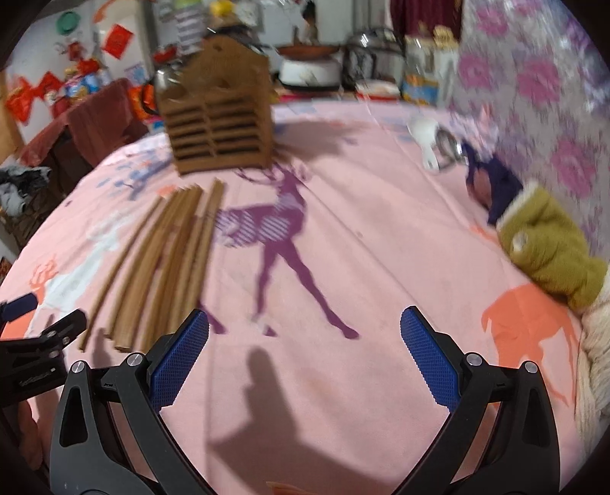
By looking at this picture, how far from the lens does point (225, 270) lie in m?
0.173

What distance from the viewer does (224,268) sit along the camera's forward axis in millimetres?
175

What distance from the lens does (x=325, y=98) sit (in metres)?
0.720

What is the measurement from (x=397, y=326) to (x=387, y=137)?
340 millimetres

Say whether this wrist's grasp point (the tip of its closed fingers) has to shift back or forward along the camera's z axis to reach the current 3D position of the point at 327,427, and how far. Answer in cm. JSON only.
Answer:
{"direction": "back", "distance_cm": 3.5}

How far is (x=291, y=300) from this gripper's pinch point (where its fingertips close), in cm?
2.6

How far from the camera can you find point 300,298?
15.3cm

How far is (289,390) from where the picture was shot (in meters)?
0.111

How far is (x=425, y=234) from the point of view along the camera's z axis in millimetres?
188

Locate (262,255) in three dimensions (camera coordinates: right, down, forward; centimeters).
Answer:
(-3.4, 0.9, 18.2)

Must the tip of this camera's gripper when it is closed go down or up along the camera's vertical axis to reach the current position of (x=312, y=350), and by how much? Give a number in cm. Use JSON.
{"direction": "down", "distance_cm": 2.6}

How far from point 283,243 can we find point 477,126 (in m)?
0.587

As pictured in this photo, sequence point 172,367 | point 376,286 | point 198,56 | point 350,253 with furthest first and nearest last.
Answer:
point 198,56, point 350,253, point 376,286, point 172,367

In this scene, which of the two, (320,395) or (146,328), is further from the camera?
(146,328)

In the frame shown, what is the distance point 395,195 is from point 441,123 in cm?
37.5

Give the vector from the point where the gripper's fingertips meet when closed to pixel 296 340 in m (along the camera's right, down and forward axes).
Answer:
(-0.007, 0.022, 0.004)

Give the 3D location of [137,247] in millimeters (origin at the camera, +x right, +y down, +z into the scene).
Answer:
(-173, 4, 197)

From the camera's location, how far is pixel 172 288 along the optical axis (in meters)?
0.162

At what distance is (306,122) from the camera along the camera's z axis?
0.412 meters

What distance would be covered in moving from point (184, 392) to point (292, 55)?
882mm

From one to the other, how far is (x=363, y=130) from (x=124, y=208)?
0.408 m

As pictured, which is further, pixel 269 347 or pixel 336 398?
pixel 269 347

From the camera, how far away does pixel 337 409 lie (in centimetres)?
10.1

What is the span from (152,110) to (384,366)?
116.7 cm

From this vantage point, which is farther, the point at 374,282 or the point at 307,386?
the point at 374,282

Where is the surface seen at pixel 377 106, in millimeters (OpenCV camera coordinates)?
(172, -329, 477)

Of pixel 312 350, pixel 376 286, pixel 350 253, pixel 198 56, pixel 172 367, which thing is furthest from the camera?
pixel 198 56
